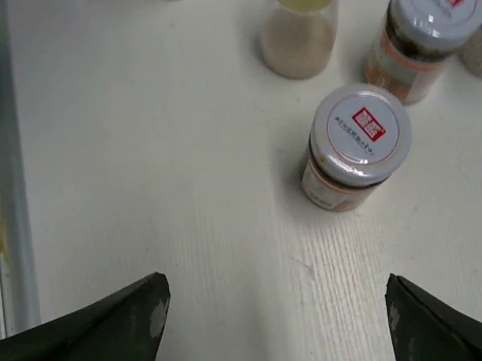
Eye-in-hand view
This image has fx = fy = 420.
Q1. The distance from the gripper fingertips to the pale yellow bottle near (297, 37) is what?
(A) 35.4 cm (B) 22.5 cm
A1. (B)

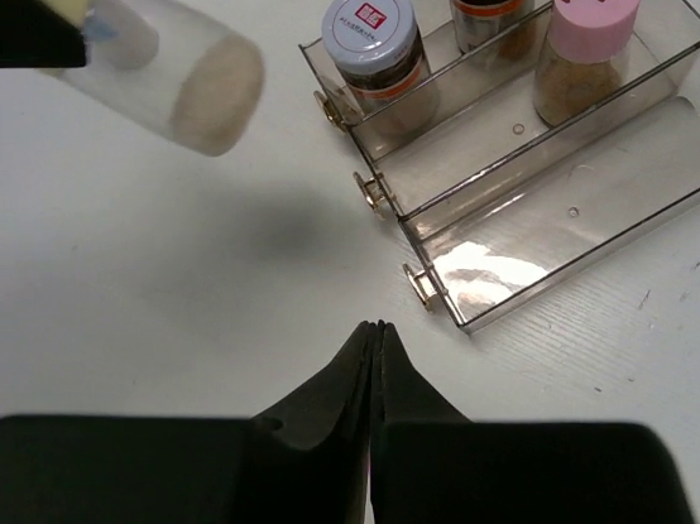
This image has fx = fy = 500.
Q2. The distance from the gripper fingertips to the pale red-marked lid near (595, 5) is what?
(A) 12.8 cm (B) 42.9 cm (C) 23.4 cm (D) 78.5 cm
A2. (C)

